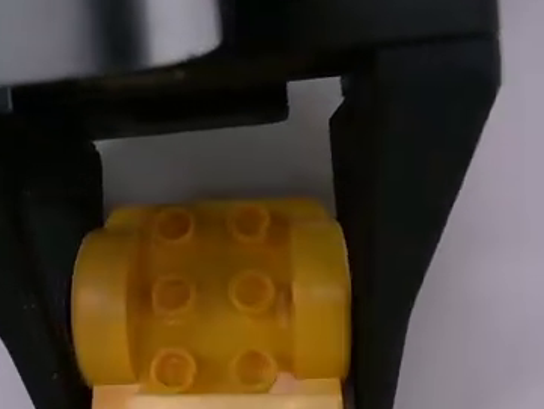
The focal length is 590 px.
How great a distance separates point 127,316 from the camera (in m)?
0.095

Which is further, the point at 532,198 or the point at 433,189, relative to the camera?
the point at 532,198

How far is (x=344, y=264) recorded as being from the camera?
0.102 metres

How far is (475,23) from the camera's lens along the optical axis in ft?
0.289

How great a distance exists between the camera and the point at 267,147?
16.8 cm

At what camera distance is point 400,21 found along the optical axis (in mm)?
88

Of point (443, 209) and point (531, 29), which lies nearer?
point (443, 209)

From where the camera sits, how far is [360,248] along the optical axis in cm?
10.3

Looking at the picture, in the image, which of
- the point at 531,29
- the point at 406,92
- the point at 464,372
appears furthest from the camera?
the point at 531,29

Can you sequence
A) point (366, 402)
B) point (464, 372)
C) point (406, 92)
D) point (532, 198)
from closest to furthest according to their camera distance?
point (406, 92), point (366, 402), point (464, 372), point (532, 198)

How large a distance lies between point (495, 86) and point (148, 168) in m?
0.101

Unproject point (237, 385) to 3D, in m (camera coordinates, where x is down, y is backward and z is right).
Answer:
(0.029, -0.093, -0.006)

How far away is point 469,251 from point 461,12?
0.257 ft

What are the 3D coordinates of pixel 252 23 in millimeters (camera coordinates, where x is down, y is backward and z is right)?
(-26, -89, -3)

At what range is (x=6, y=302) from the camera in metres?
0.102

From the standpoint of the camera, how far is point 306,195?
161mm

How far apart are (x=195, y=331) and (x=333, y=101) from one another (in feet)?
0.321

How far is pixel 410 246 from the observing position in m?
0.100

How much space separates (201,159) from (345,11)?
0.086 meters

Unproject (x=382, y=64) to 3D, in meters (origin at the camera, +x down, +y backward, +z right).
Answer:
(-0.020, -0.090, 0.016)

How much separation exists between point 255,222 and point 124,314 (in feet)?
0.091

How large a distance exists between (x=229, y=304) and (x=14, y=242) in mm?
39

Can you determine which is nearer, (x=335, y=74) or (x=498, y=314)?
(x=335, y=74)
